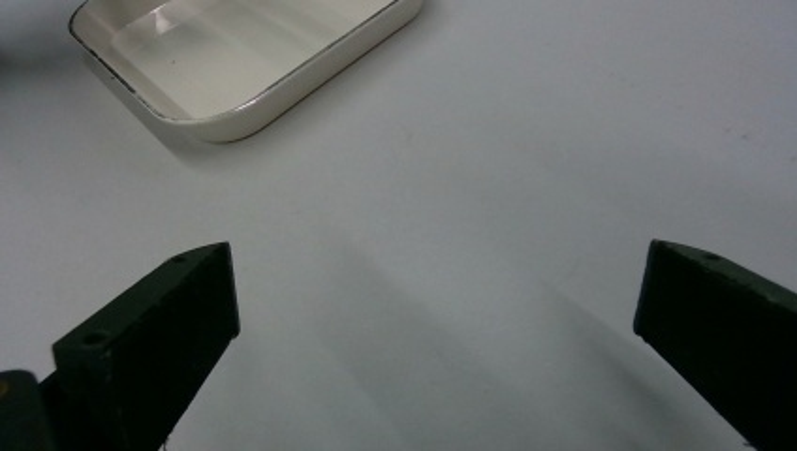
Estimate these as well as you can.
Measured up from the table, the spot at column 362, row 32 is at 1.6 cm.
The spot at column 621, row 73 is 0.0 cm above the table.
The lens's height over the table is 11.5 cm.
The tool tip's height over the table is 1.7 cm.
